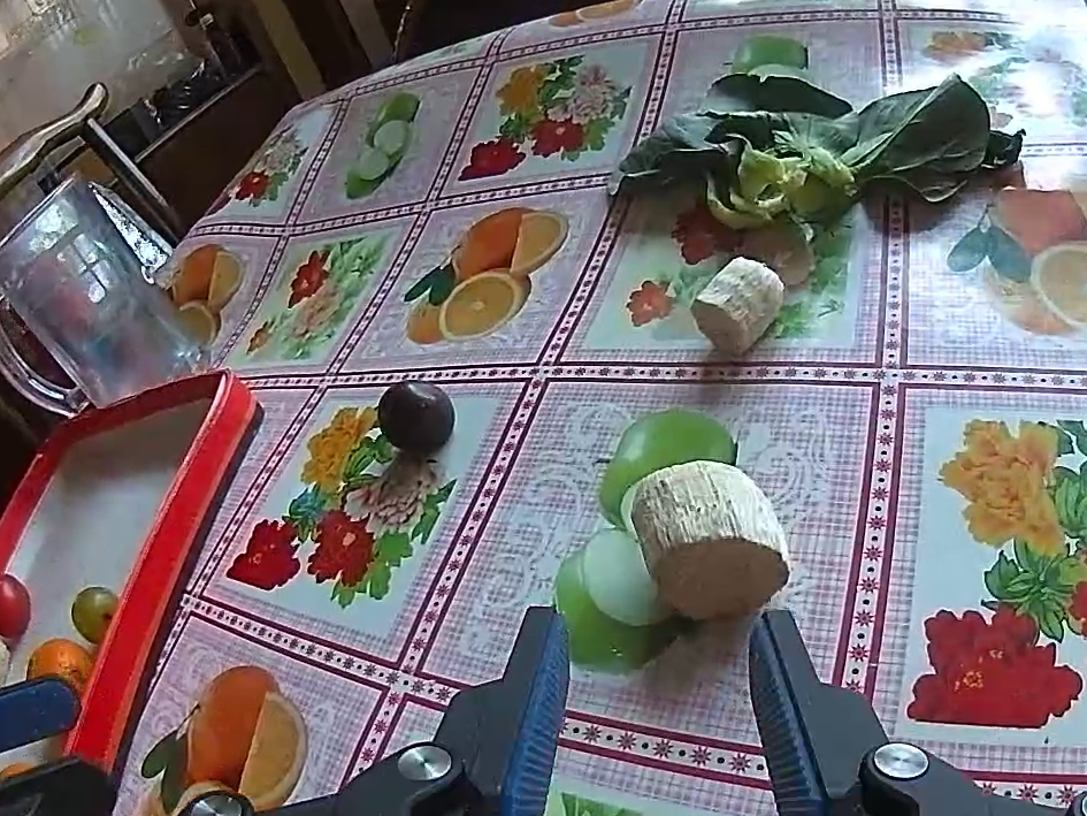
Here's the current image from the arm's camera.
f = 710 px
Someone told to hand over the left one of the pale cylindrical chunk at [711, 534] and the dark round fruit at [411, 414], as seen in this photo, gives the pale cylindrical chunk. Was that wrong?
(A) no (B) yes
(B) yes
If the camera moved only as far as the dark round fruit at [411, 414] is away, would it still fall short of the pale cylindrical chunk?
(A) yes (B) no
(B) no
At a constant speed, which of the pale cylindrical chunk or the dark round fruit at [411, 414] would the camera reach later if heading straight for it?
(A) the dark round fruit (B) the pale cylindrical chunk
(A) the dark round fruit
Imagine a barrier running down the right edge of the frame. Which would be nearer to it sideways, the pale cylindrical chunk or the dark round fruit at [411, 414]?
(A) the pale cylindrical chunk (B) the dark round fruit
(A) the pale cylindrical chunk
